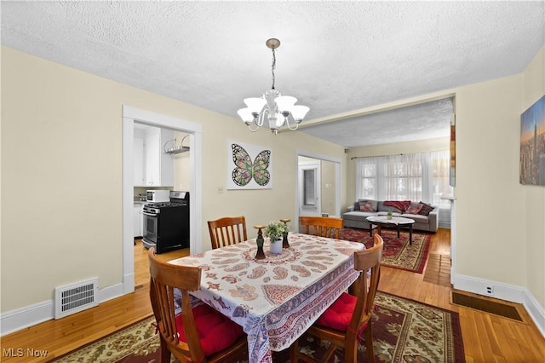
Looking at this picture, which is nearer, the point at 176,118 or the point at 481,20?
the point at 481,20

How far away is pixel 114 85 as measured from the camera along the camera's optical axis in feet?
8.19

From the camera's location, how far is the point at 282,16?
1522 millimetres

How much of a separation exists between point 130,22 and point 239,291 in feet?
6.19

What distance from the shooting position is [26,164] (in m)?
1.99

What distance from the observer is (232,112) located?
11.5ft

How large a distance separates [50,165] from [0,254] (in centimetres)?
80

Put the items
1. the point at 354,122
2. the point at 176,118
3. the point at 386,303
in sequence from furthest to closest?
the point at 354,122
the point at 176,118
the point at 386,303

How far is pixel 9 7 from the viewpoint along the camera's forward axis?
145 centimetres

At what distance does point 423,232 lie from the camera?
5809 millimetres

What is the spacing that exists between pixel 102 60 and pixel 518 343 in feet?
13.7

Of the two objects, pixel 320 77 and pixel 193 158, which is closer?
pixel 320 77

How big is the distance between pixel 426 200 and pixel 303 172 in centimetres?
365

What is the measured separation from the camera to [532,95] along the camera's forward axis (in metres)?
2.12

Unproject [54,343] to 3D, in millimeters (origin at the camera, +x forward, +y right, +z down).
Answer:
(1794, -1698, 1261)

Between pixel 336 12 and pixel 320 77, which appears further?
pixel 320 77

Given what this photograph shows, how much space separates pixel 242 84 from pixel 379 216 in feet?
15.0

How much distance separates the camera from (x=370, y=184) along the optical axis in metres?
7.29

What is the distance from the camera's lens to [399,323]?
204cm

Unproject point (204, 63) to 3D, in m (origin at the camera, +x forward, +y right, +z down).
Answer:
(2.12, -0.62, -1.08)

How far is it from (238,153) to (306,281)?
2.81 metres

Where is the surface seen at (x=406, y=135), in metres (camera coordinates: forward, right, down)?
(5.61, 3.26, -1.11)

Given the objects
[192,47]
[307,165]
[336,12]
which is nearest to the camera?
[336,12]
